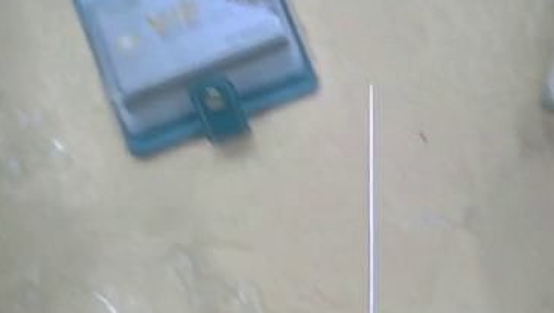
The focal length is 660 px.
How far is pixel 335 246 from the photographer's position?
0.343m

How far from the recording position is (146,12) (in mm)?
362

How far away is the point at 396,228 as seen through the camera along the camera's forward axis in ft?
1.121

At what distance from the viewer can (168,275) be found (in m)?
0.351

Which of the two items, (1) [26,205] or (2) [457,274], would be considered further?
(1) [26,205]

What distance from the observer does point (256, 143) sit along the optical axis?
359 millimetres

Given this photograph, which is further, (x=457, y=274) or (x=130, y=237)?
(x=130, y=237)

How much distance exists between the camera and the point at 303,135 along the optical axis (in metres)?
0.357

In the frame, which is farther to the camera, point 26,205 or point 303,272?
point 26,205

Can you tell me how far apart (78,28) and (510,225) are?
253mm

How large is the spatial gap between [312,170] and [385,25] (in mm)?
89

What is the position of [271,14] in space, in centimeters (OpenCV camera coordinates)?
(-0.1, -7.1, 35.0)

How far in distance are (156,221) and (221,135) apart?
5.7 cm

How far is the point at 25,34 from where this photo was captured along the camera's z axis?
38.5 centimetres

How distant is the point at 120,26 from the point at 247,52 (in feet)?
0.220

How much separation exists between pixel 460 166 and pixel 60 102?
214mm

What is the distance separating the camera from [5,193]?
0.369 m

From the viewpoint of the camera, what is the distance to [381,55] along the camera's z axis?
361 millimetres

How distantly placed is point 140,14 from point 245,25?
0.055m

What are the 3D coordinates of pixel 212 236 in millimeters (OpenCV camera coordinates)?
(-33, 42, 352)

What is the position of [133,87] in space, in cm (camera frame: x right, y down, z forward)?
(-6.9, -3.3, 34.9)
